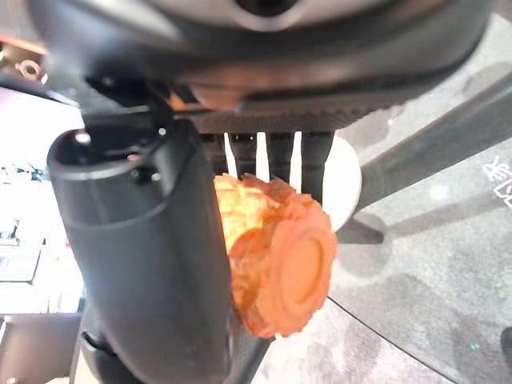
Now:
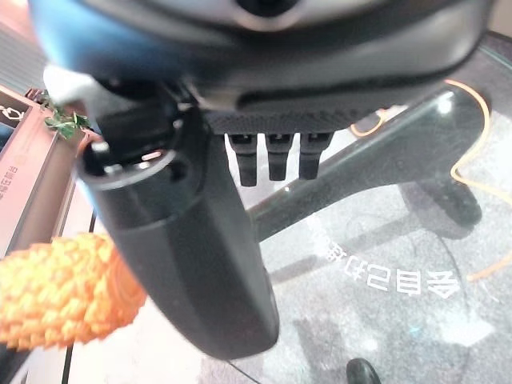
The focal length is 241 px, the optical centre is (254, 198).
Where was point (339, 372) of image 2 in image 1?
[493, 340]
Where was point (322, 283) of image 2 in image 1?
[468, 238]
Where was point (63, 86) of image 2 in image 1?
moved
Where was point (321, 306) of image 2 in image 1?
[467, 264]
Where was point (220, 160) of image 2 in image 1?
on the gripper
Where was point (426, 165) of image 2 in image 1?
out of view
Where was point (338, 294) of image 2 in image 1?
[496, 252]
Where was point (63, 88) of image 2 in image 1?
moved
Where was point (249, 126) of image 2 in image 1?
on the gripper
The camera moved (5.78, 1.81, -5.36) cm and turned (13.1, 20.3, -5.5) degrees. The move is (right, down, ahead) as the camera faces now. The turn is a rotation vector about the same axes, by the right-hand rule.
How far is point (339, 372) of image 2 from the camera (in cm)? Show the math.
Match in image 1: (493, 340)
Lens distortion: too large to triangulate
Depth ≈ 54.7 cm
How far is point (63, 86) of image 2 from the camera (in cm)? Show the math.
Match in image 1: it moved, so can't triangulate
Depth ≈ 4.6 cm
